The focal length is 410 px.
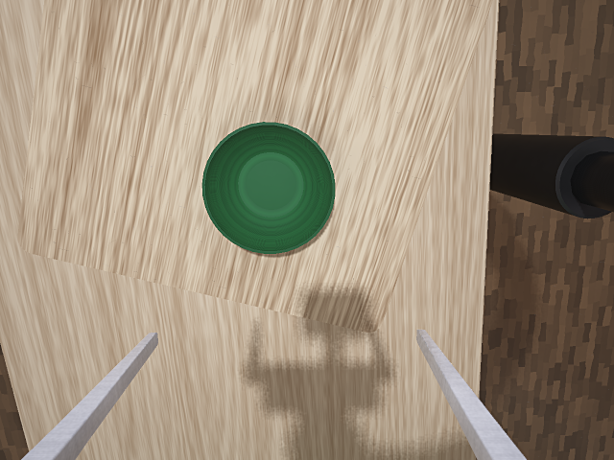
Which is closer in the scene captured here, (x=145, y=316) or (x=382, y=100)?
(x=382, y=100)

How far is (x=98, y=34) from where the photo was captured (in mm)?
413

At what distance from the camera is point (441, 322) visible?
504mm

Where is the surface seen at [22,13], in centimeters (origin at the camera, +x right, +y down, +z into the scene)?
(-28.2, -21.4, 40.7)

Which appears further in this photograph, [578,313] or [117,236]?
[578,313]

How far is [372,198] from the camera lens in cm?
46.4

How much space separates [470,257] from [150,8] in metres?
0.438

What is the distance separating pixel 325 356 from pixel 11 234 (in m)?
0.388

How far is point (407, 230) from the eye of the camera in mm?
474

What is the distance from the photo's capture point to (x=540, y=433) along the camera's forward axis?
4.204 ft

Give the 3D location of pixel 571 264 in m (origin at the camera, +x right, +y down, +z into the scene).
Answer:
(0.739, 0.098, 1.149)

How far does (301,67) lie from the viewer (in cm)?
42.8

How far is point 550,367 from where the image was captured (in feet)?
4.021

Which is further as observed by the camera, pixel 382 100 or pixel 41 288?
pixel 41 288

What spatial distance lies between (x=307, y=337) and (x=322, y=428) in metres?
0.133

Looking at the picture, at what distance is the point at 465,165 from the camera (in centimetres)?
45.9

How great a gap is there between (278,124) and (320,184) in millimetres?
78
